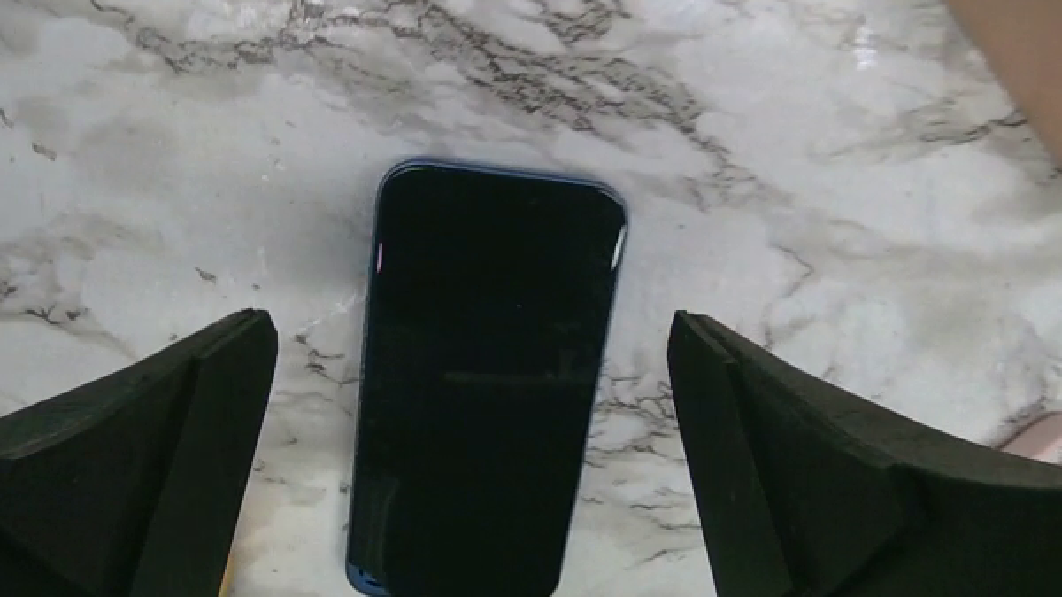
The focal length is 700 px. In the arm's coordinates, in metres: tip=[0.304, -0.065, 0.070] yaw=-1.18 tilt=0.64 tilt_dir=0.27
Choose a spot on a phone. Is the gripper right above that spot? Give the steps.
Phone: at (492, 263)
Spot straight below the gripper: (461, 266)
Error right in the image: about 0.009 m
Error up in the image: about 0.002 m
Image right, in the arm's axes = (cos(yaw), sin(yaw)) = (cos(-1.18), sin(-1.18)) = (0.381, -0.925)
Image up, in the arm's axes = (-sin(yaw), cos(yaw)) = (0.925, 0.381)
Move = error right * image right + error up * image up = 0.009 * (0.381, -0.925) + 0.002 * (0.925, 0.381) = (0.005, -0.008) m
Target = tip + move = (0.304, -0.065) + (0.005, -0.008) = (0.309, -0.073) m
Length of the move = sqrt(0.005^2 + (-0.008)^2) = 0.009 m
Lined up (within 0.02 m)? 0.009 < 0.02, so yes
